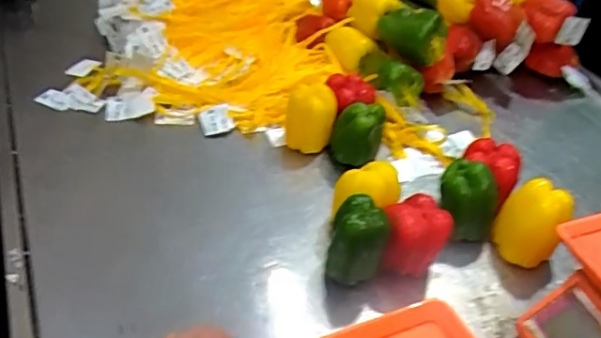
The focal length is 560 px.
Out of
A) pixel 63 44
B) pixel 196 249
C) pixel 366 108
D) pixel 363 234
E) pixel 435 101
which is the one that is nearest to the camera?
pixel 363 234

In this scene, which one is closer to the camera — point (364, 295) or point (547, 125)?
point (364, 295)

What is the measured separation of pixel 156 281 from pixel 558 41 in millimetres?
851

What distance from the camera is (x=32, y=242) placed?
2.367ft

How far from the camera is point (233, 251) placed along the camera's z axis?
73.5 cm

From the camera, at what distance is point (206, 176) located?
0.859 meters

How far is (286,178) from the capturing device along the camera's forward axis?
847mm

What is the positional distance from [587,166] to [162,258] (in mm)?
682

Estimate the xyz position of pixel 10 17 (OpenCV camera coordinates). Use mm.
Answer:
(-610, -319, 1173)

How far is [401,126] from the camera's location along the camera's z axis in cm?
92.2

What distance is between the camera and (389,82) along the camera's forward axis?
0.969 meters

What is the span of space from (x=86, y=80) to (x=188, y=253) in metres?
0.437

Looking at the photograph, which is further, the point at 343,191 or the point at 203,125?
the point at 203,125

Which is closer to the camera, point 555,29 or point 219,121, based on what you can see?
point 219,121

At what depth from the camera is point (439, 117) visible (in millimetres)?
1027

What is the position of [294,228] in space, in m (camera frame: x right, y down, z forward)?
(-0.008, 0.082, 0.766)

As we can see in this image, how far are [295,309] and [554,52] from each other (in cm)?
76.0

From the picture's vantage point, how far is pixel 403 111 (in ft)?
3.067

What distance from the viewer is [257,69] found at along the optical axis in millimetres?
1029

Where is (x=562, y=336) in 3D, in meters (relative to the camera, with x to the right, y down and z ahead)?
(0.283, 0.181, 0.602)

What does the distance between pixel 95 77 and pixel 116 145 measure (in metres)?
0.172

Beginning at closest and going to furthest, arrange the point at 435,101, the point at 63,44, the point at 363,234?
the point at 363,234
the point at 435,101
the point at 63,44

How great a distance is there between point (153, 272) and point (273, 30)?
57.3cm
